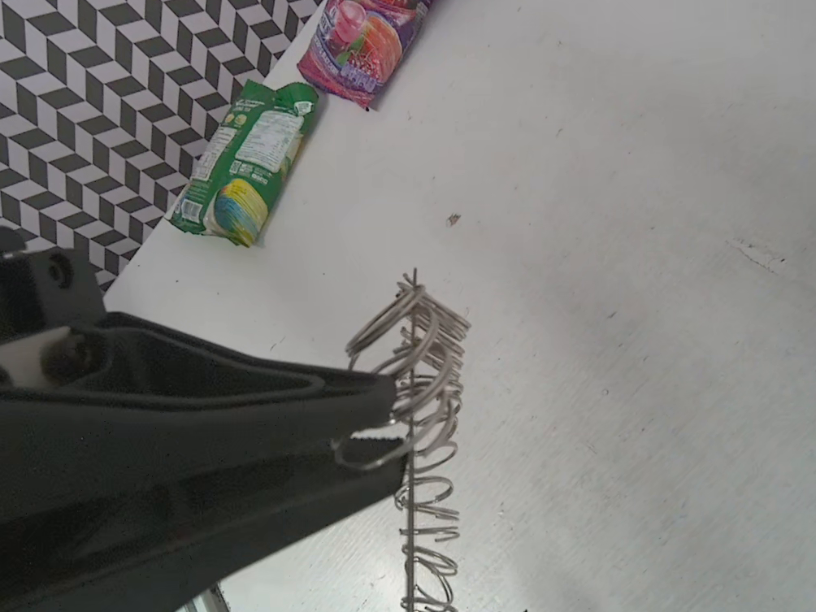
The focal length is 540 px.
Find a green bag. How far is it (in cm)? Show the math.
Position in the image: (247, 167)
Edges: (211, 234), (294, 83)
Apparent size = √((294 - 211)² + (234 - 83)²) = 172 px
Physical size ≈ 16.4 cm
Depth = focal length · physical size / apparent size = 540 · 16.4 / 172 = 51.5 cm
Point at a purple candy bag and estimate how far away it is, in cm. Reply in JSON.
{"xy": [361, 20], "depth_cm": 48.1}
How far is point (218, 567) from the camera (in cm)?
9.6
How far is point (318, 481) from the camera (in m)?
0.105
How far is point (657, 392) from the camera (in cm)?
30.8
